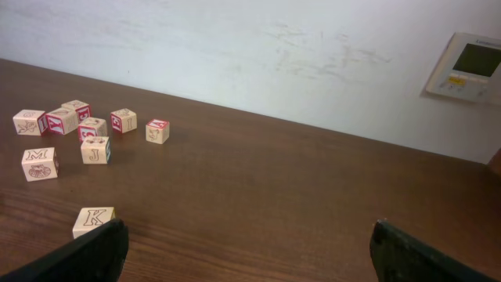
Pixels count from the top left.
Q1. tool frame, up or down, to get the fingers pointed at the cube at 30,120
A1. down

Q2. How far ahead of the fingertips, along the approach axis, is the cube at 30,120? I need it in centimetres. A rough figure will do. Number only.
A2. 28

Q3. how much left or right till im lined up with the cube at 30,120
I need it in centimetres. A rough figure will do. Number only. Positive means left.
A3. 33

